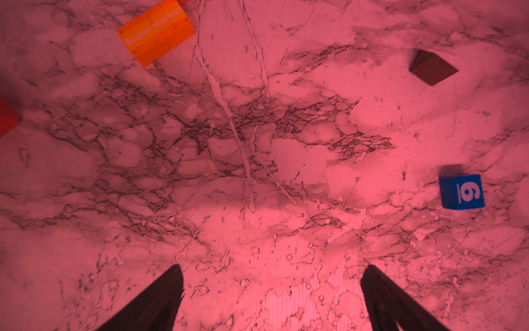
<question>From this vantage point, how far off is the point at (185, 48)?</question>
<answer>177 mm</answer>
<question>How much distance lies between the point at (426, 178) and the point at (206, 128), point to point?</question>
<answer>223 mm</answer>
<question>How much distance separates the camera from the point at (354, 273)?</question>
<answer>177 mm</answer>
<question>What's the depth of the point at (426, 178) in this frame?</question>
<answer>189 mm</answer>
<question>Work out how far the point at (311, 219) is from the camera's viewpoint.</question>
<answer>176 mm</answer>
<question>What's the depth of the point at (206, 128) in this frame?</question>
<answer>174 mm</answer>
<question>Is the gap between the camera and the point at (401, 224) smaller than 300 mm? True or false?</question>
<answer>true</answer>
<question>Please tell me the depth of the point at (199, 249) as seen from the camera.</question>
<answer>166 mm</answer>
